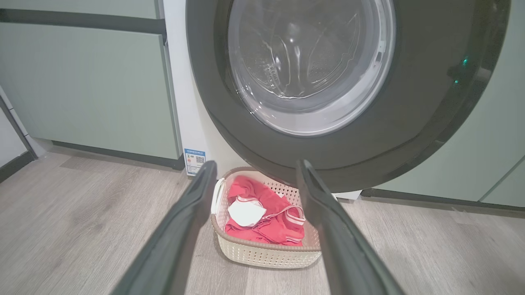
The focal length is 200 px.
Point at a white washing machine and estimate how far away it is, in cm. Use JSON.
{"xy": [182, 102], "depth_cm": 54.2}
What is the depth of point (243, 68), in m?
0.491
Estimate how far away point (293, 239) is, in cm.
53.0
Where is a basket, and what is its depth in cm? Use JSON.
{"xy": [267, 254], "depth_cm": 44.5}
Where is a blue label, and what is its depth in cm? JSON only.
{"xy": [195, 160], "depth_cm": 66.9}
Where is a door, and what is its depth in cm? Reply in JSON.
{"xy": [410, 135], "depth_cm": 25.9}
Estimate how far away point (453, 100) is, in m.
0.214
